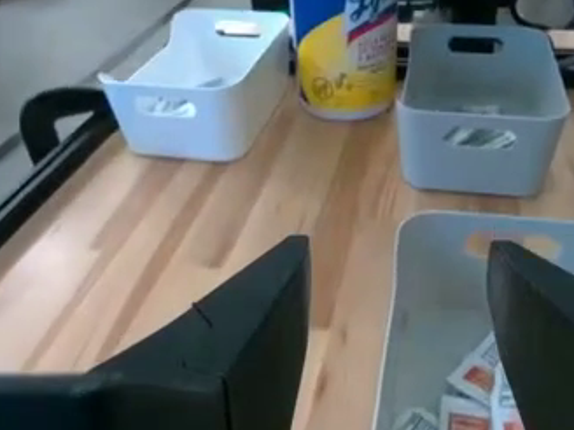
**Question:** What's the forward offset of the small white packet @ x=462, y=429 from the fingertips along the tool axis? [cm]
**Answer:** 14.4

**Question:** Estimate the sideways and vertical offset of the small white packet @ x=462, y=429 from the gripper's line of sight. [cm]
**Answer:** right by 4.6, then down by 18.0

